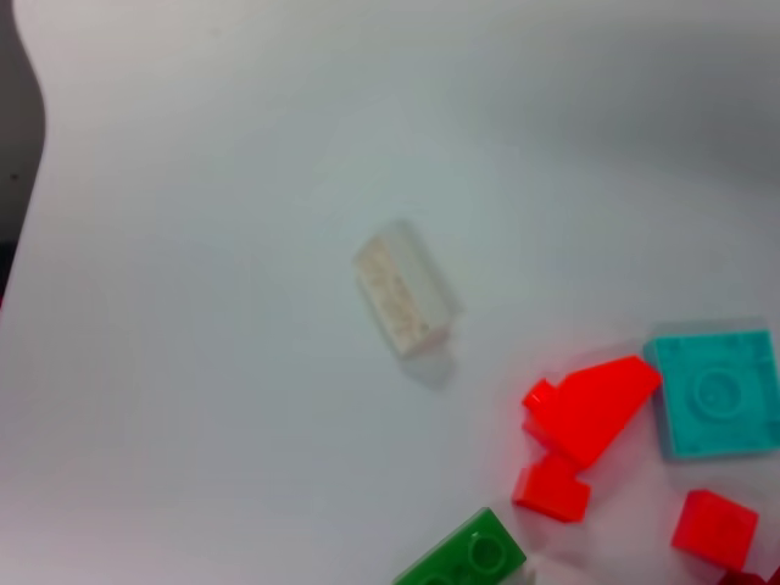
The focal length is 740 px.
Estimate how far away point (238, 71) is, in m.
0.230
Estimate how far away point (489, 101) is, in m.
0.228
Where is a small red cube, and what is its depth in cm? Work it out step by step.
Position in the image: (713, 527)
Edge pixels: (703, 558), (729, 499)
Size in the image = √((729 - 703)² + (558 - 499)²) = 64 px
Real size ≈ 1.6 cm
Distance from the camera = focal length × real size / size in the image = 740 × 1.6 / 64 = 18.5 cm
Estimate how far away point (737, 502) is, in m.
0.196
